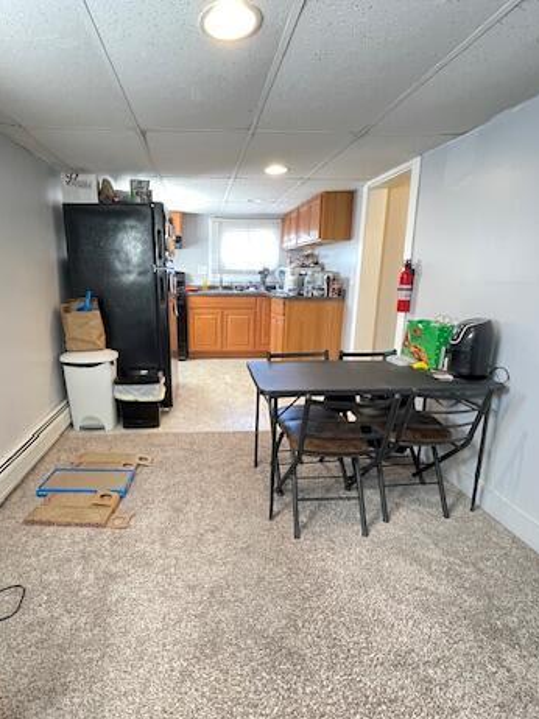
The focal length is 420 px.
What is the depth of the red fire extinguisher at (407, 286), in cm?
293.8
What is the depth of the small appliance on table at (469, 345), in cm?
208.8
